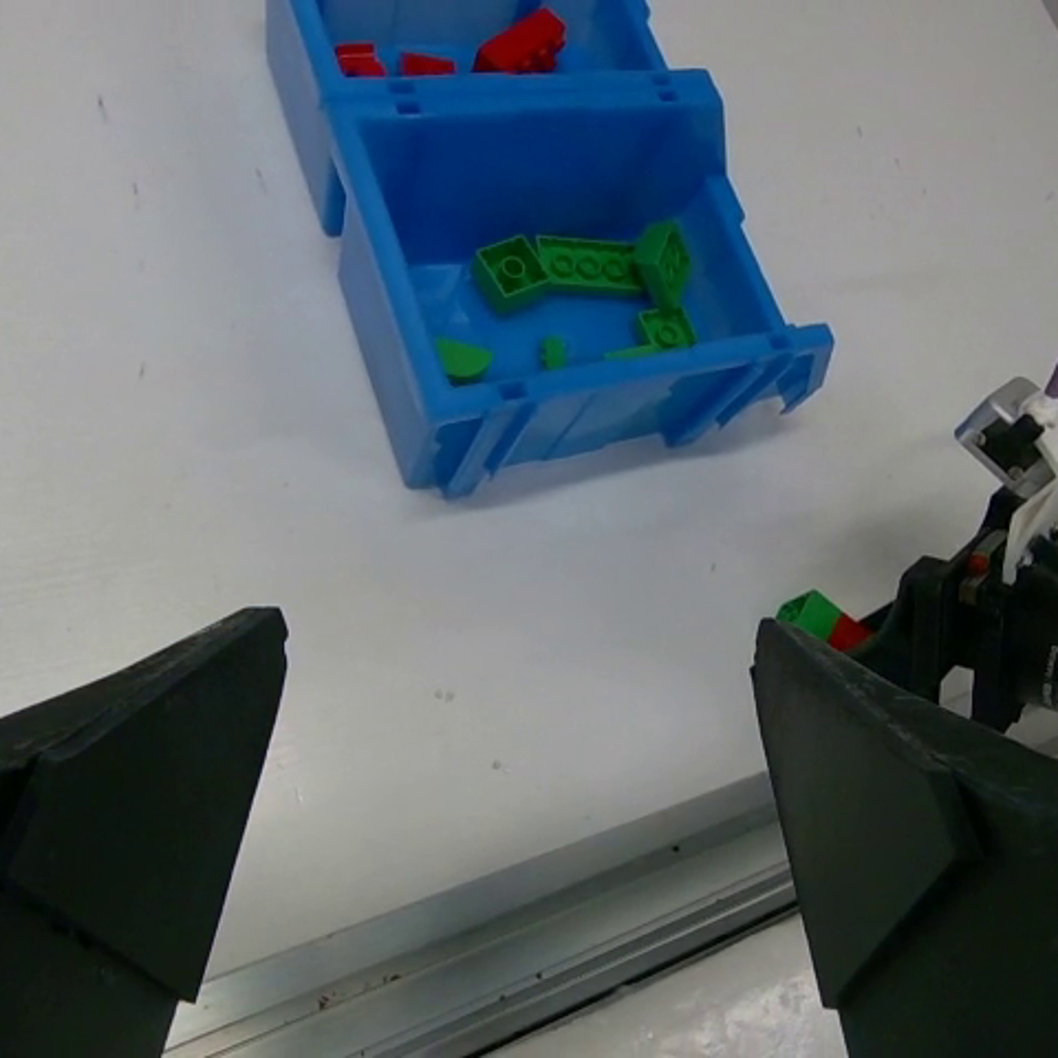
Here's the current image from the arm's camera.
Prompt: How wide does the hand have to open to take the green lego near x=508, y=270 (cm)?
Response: approx. 3.7 cm

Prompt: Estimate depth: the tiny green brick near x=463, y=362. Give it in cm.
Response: approx. 42.4 cm

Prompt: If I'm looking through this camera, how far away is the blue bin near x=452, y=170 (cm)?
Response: approx. 41.3 cm

